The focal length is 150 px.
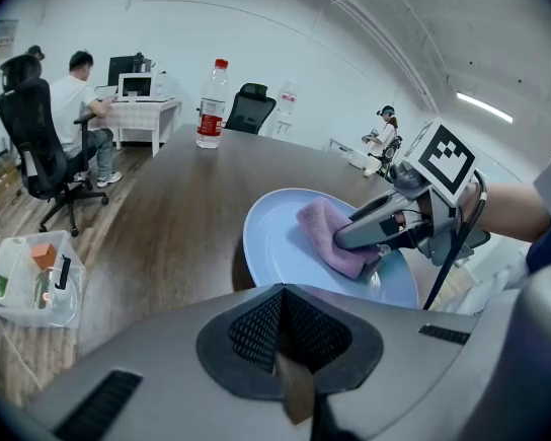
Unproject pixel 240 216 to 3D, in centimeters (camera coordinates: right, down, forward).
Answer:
(-5.1, -0.6, 22.0)

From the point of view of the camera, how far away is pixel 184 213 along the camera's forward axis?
19.0 centimetres

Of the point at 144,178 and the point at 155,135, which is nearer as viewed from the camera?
the point at 144,178

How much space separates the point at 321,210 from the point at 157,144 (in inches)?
68.13

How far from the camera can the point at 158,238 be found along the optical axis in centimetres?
15.0

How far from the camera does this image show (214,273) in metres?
0.146

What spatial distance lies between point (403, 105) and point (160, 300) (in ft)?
16.852

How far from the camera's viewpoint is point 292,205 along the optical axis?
0.254 metres

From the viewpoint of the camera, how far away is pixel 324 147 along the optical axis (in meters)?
2.784

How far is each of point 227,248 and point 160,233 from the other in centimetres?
8.1

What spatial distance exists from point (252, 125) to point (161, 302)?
5.148ft

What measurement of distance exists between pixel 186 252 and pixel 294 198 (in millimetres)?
182

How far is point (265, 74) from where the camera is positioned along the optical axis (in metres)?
1.803

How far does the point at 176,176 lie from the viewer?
24.4 centimetres

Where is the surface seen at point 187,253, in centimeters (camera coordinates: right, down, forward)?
(-9.3, 3.6, 15.1)

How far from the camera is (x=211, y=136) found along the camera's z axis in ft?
1.167

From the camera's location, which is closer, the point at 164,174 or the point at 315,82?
the point at 164,174

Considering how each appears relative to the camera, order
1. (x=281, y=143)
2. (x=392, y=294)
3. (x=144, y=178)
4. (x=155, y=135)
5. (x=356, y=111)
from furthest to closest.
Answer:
(x=356, y=111)
(x=155, y=135)
(x=281, y=143)
(x=144, y=178)
(x=392, y=294)

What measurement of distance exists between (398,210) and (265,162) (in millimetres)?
351

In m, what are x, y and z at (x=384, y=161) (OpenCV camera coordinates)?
(1.689, -0.900, 1.963)

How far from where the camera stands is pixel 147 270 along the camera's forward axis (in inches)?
4.78

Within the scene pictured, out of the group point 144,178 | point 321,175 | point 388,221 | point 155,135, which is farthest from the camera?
point 155,135

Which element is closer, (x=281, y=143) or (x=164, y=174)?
(x=164, y=174)
